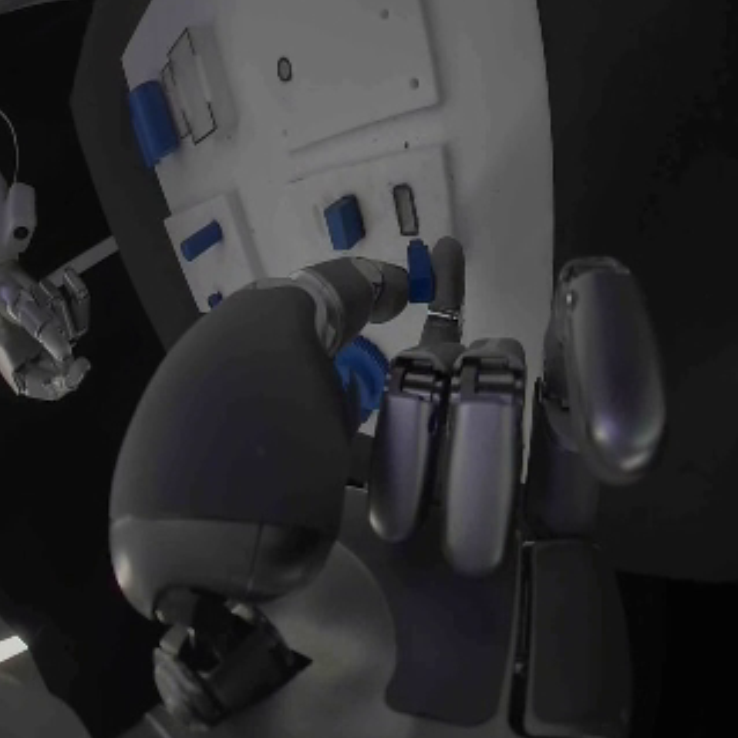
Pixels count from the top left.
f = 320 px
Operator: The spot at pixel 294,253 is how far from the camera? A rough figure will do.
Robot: approximately 220mm
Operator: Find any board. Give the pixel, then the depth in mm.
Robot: 343,12, 108mm
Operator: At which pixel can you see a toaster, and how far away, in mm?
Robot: not visible
